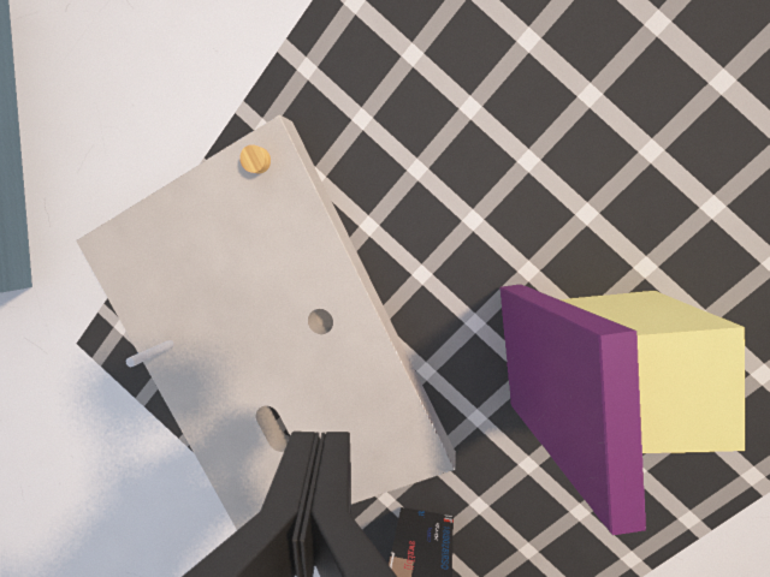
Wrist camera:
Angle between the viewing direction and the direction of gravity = 15°
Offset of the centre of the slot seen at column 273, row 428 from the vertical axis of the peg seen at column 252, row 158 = 15cm
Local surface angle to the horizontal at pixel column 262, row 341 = 0°
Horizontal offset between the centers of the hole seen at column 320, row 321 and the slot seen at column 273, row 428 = 7cm
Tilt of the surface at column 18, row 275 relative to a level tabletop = 90°
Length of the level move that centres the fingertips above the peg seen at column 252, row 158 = 12cm
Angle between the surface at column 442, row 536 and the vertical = 0°
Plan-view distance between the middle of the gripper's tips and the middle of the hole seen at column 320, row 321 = 4cm
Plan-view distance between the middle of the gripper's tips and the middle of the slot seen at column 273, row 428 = 8cm
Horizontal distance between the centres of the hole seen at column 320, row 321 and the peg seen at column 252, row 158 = 9cm
